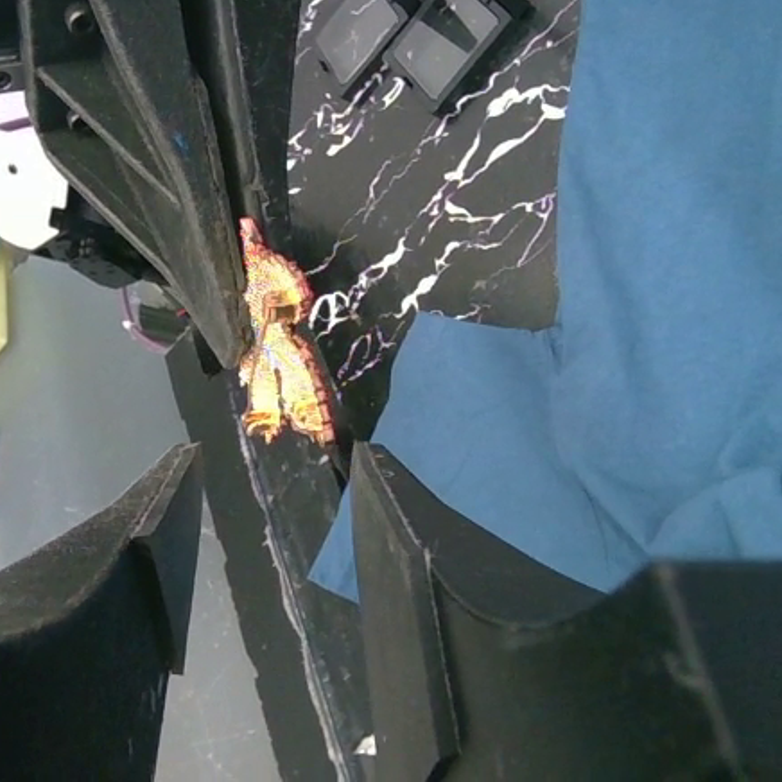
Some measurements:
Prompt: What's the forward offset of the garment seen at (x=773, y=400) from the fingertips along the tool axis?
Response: About 0.101m

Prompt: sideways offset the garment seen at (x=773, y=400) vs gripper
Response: Right by 0.205m

